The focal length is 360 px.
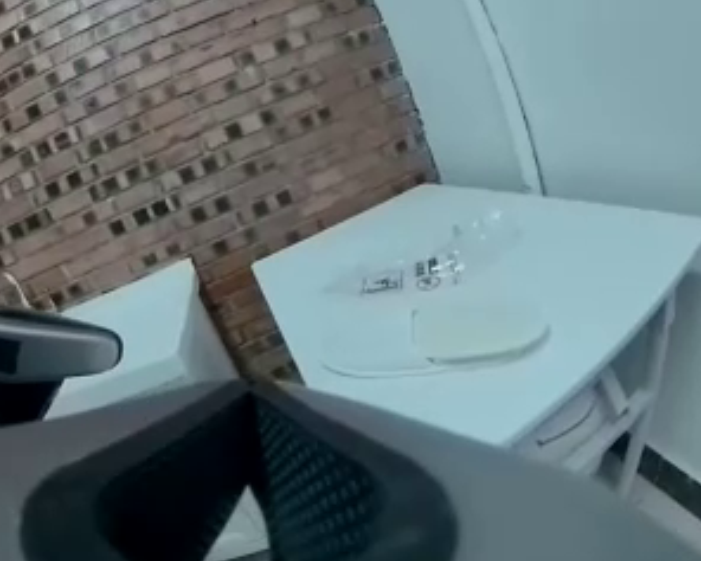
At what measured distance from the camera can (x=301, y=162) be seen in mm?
1010

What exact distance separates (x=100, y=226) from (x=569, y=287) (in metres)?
1.086

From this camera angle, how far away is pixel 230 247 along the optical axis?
101.7 centimetres

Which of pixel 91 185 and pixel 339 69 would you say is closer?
pixel 91 185

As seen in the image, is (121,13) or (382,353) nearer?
(382,353)

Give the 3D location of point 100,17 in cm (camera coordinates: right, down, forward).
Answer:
(-66.8, -72.3, 65.7)

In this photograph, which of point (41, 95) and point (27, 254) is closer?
point (41, 95)

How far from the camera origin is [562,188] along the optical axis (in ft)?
2.503

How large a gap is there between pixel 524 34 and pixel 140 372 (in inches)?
38.07

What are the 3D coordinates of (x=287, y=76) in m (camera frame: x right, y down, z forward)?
(-0.161, -0.584, 0.913)

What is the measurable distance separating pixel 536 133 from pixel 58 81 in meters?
1.248

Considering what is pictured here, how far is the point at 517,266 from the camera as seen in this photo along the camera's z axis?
1.856 feet

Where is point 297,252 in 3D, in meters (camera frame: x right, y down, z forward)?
(-0.141, -0.074, 0.958)

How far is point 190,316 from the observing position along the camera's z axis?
0.742 meters

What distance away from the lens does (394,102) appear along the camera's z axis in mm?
1054

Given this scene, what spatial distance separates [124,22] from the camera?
2.261 ft

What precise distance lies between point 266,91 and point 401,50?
17.47 inches

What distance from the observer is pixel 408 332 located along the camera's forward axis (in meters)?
0.513

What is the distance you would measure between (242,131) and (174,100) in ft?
0.716

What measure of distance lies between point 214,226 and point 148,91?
441 mm

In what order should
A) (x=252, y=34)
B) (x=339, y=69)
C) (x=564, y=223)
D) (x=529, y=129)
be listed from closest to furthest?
(x=564, y=223) → (x=529, y=129) → (x=252, y=34) → (x=339, y=69)

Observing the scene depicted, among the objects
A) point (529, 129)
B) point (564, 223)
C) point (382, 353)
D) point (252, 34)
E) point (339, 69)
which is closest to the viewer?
point (382, 353)

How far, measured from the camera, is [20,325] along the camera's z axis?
5.75 inches
